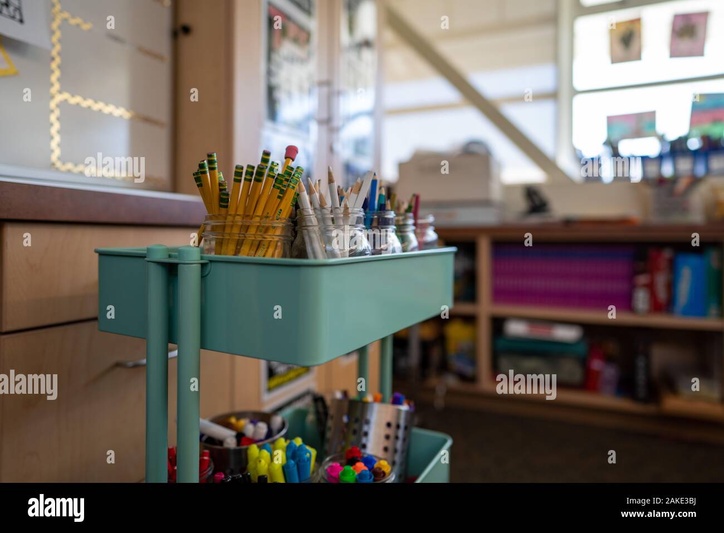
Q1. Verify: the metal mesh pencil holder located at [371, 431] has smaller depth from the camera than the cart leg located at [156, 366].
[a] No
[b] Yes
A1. [a]

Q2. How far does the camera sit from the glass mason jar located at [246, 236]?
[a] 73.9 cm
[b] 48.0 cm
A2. [a]

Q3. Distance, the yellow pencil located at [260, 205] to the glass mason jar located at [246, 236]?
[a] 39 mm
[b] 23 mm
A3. [a]

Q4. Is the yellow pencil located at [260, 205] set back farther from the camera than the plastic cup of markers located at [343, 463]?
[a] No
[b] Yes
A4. [a]

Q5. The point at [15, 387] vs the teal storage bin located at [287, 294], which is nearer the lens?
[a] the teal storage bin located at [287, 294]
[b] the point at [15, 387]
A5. [a]

